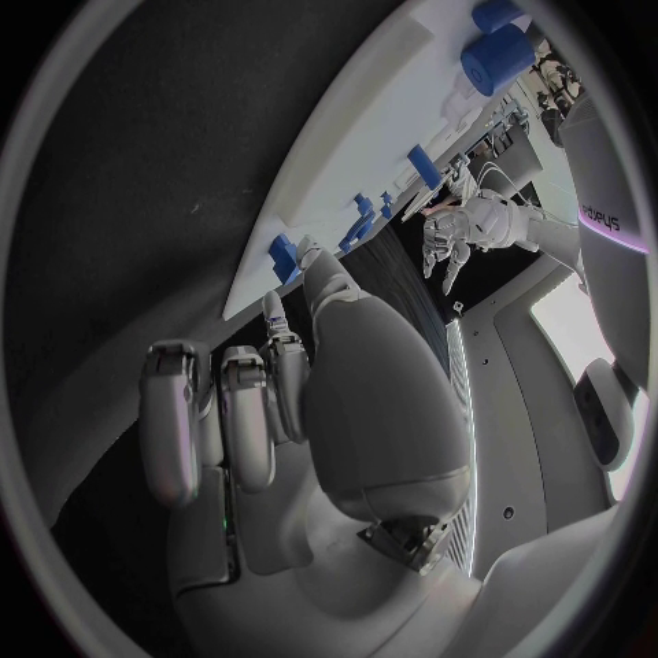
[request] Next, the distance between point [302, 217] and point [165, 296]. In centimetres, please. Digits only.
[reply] 9.2
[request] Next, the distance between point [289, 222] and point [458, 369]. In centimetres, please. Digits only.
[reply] 254.6
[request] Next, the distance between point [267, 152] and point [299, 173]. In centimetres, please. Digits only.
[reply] 1.8
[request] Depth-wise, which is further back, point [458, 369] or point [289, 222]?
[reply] point [458, 369]
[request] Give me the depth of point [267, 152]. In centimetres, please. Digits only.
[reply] 7.0
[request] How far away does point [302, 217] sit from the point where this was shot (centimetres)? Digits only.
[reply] 10.3
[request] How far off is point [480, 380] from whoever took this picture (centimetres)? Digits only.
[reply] 156.7
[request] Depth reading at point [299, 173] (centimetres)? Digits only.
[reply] 8.2
